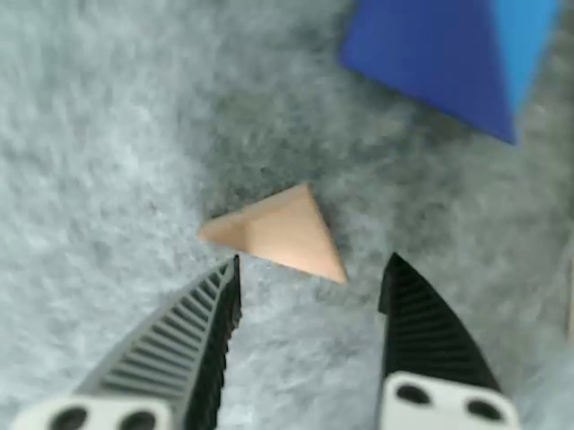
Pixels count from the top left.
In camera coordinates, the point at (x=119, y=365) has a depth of eighty-three millimetres.
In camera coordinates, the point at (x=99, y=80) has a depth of one hundred five millimetres.
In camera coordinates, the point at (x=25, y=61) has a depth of one hundred two millimetres.
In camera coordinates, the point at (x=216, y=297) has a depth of one hundred five millimetres.
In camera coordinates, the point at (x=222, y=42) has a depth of one hundred three millimetres.
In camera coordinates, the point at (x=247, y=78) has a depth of one hundred seven millimetres.
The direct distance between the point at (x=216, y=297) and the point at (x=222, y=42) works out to sixty-five millimetres.
